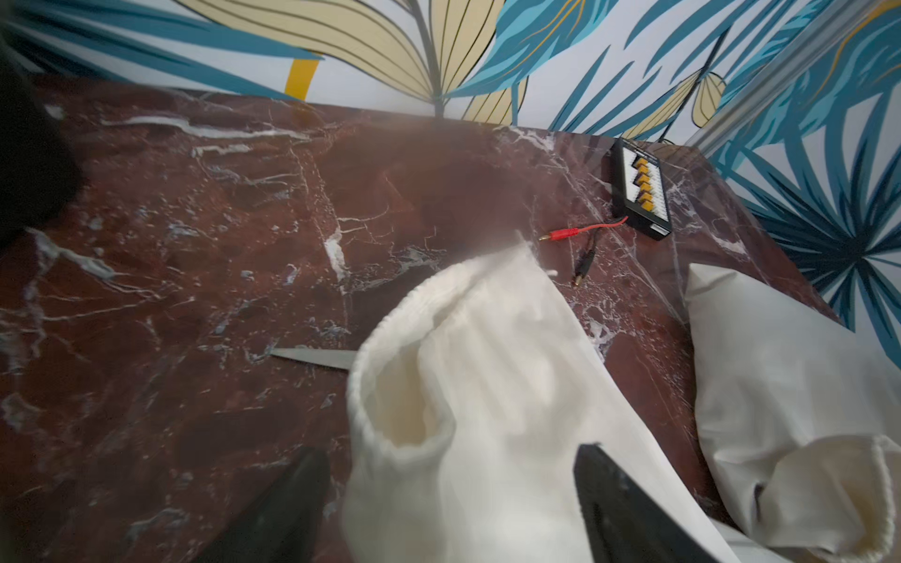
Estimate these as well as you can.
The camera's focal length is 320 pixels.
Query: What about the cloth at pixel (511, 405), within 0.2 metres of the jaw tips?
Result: Yes.
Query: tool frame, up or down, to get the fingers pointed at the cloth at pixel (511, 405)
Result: Down.
